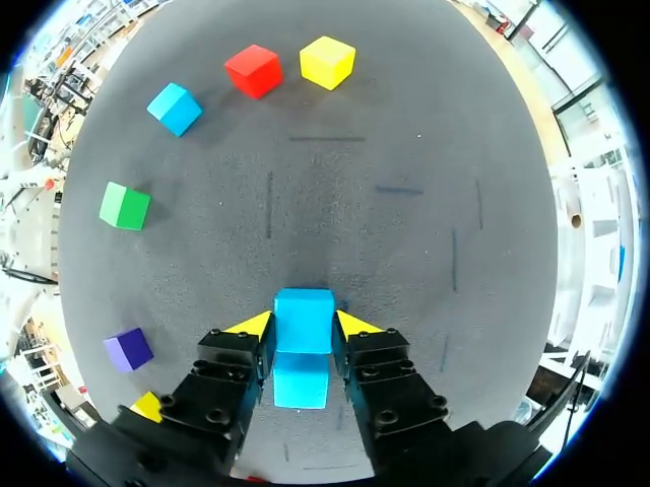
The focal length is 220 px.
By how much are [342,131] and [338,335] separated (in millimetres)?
126

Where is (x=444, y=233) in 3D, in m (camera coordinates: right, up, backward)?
(0.091, 0.002, -0.129)

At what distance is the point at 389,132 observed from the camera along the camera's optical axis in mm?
134

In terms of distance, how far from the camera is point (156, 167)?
5.35 inches

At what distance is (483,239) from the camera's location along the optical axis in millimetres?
127

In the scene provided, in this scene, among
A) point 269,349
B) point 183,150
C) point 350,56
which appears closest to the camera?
point 269,349

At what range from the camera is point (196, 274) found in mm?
130

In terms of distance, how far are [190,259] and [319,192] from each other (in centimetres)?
9.8

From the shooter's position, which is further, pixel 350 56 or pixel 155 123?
pixel 155 123

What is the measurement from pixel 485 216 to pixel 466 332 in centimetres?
9.2

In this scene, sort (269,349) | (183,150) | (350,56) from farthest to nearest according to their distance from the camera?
1. (183,150)
2. (350,56)
3. (269,349)

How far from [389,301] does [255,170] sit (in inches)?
4.79

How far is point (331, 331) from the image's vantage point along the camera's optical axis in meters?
0.097

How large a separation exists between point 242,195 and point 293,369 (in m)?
0.109

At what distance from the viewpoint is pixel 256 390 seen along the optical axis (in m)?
0.062

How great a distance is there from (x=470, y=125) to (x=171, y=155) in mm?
257

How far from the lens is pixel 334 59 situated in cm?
11.1

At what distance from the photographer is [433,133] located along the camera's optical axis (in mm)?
133

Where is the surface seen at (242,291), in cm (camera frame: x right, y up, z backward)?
(-4.4, -3.5, -12.9)

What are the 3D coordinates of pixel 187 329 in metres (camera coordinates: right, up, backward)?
(-0.091, -0.068, -0.127)

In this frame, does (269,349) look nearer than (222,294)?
Yes

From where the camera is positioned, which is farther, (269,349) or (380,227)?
(380,227)

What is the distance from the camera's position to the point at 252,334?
0.078 meters
